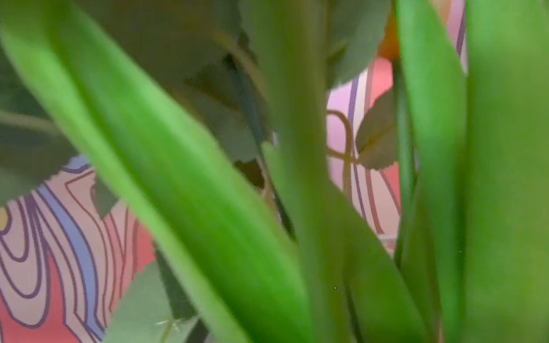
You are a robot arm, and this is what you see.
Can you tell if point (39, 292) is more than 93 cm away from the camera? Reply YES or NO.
NO

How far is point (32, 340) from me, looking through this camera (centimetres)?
51.2

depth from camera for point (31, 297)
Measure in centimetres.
50.0

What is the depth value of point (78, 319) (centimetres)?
49.0

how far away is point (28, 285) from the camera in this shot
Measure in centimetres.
49.7

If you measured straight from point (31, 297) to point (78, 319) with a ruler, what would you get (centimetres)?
5.2

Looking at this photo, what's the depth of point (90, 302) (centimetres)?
48.1

